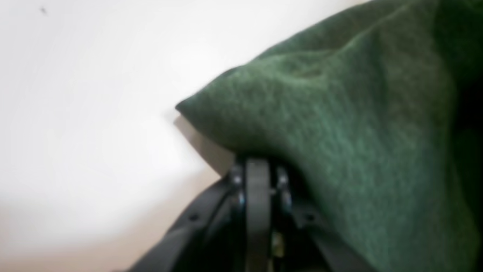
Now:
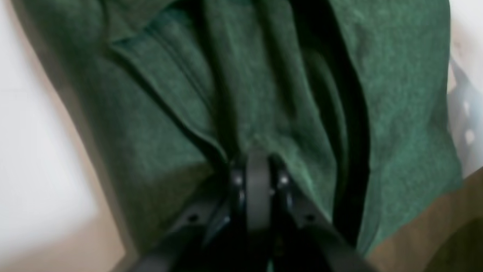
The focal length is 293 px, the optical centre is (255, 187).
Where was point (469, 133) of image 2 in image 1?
out of view
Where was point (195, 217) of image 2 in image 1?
on the gripper
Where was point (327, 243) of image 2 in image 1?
on the gripper
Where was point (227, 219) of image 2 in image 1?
on the gripper
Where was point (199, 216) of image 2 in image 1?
on the gripper
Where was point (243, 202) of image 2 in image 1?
on the gripper
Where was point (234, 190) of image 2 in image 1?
on the gripper
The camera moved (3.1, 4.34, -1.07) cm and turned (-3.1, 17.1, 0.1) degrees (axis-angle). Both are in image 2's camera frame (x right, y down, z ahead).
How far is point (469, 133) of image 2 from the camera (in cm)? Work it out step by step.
Match in image 1: out of view, so can't triangulate
Depth ≈ 29.1 cm
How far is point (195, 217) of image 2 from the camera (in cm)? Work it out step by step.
Match in image 1: it moves with the camera, so can't triangulate
Depth ≈ 8.6 cm
